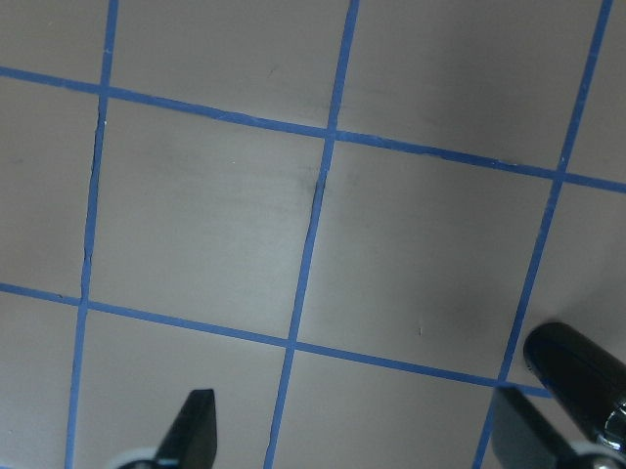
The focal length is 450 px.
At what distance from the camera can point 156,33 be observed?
1.516ft

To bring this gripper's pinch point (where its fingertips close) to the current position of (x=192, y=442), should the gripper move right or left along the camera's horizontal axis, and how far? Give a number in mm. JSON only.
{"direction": "left", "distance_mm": 45}

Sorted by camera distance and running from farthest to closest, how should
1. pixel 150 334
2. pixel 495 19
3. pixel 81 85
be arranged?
1. pixel 150 334
2. pixel 81 85
3. pixel 495 19

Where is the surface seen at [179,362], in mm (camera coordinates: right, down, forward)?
(-160, 150, 524)

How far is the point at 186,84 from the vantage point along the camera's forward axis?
18.48 inches

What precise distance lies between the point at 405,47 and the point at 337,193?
0.16m

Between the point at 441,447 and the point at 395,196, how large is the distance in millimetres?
301

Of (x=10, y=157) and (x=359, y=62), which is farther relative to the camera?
(x=10, y=157)

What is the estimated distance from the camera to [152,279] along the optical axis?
20.01 inches

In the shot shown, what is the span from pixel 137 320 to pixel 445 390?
36.1 centimetres

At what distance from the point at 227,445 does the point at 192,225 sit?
0.879 ft

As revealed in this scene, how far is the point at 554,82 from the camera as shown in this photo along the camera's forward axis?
452mm

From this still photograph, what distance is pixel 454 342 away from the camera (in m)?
0.51

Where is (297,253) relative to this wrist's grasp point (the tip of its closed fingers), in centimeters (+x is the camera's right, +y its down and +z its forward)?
(-3.3, -3.7, 33.5)

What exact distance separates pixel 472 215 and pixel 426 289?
94mm

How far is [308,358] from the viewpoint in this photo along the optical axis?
1.692 feet

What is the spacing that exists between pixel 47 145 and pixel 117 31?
0.14 metres

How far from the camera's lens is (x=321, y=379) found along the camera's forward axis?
0.52 metres

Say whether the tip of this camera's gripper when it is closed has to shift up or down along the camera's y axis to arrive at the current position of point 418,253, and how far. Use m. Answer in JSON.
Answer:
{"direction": "up", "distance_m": 0.037}

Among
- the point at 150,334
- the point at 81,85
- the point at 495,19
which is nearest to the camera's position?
the point at 495,19

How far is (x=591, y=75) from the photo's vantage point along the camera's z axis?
1.474 feet

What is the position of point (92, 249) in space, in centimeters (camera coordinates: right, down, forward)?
(-25.2, 1.8, 50.6)

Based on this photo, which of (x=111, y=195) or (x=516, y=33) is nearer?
(x=516, y=33)

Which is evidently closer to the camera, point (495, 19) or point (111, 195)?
point (495, 19)

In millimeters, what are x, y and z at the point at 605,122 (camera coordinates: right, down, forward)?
(292, -113, 456)

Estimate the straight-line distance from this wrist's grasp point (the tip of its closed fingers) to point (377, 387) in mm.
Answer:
381

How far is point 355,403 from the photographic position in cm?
52.3
